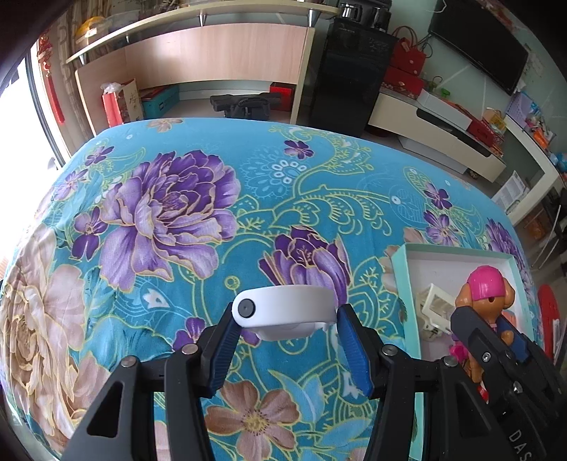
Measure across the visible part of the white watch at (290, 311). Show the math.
Real size ≈ 5.3 cm
Edges: (233, 318), (337, 306)
Size in pixels = √((337 - 233)² + (318 - 306)²) = 105 px
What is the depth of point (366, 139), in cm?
119.6
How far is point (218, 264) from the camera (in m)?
0.200
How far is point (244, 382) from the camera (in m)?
0.150
